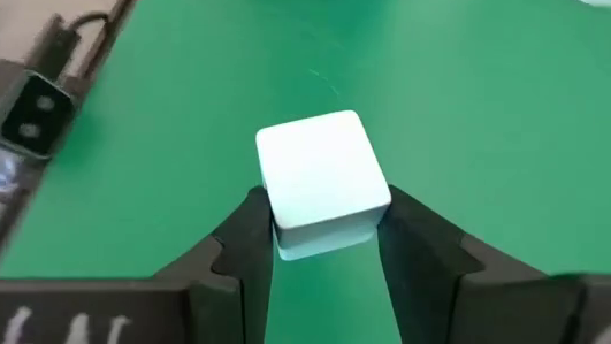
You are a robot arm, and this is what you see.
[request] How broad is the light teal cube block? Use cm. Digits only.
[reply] 2.9
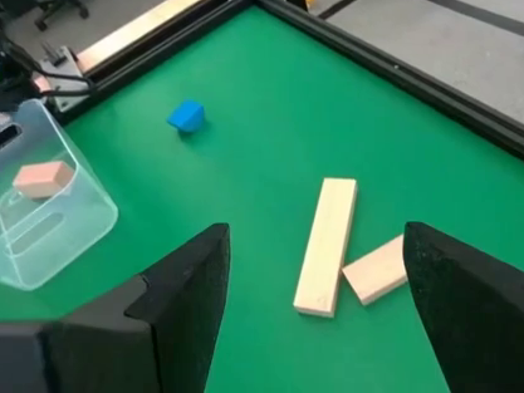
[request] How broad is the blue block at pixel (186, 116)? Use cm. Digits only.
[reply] 4.0
